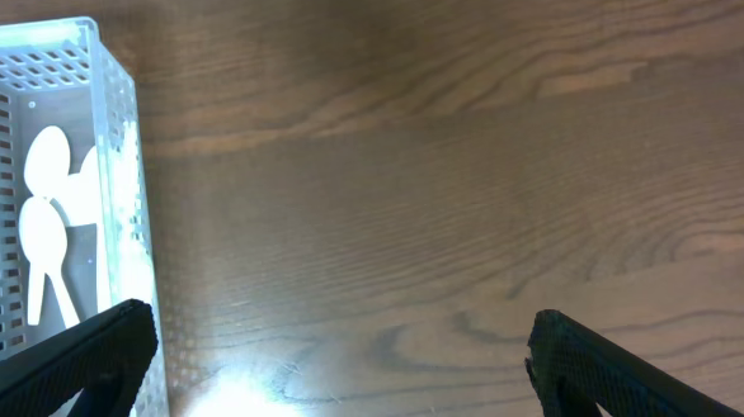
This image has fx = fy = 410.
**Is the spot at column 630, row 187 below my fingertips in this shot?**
no

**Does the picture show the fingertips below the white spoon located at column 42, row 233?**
yes

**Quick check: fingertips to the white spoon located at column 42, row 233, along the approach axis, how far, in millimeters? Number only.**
223

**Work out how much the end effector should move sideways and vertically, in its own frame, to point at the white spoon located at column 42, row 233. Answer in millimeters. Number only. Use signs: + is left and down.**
+251, +108

